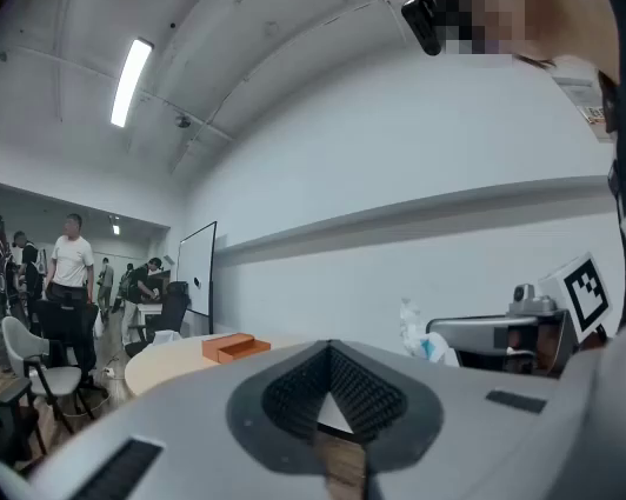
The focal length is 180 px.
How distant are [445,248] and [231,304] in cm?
192.8

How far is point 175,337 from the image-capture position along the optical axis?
4.586 ft

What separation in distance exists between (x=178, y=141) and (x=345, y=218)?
309.1cm

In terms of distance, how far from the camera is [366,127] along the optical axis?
3.247 feet

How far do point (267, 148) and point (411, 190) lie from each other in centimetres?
142.3

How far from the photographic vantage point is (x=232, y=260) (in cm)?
188.0

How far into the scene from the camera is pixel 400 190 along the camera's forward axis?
807mm

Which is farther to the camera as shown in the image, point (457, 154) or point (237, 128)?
point (237, 128)

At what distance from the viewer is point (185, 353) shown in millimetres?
760

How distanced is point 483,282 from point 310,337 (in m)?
1.078

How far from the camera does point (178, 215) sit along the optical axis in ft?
9.588

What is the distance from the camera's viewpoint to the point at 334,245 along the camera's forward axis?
1.161 m

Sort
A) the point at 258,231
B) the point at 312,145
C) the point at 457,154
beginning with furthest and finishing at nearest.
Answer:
the point at 258,231 > the point at 312,145 > the point at 457,154

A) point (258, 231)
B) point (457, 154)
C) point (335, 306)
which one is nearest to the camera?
point (457, 154)

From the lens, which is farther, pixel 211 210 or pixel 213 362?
pixel 211 210

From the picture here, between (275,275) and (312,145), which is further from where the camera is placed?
(275,275)

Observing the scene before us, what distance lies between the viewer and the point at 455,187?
0.647 meters

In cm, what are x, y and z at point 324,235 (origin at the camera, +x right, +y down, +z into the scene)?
(7.7, -9.8, 122.2)

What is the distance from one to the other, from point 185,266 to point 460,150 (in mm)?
2789

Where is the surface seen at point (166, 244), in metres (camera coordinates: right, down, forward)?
(-2.740, -0.127, 2.840)

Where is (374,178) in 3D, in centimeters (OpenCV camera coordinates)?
(33.3, -39.7, 90.1)

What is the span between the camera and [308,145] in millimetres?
1266

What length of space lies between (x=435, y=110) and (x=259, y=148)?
1.601 meters
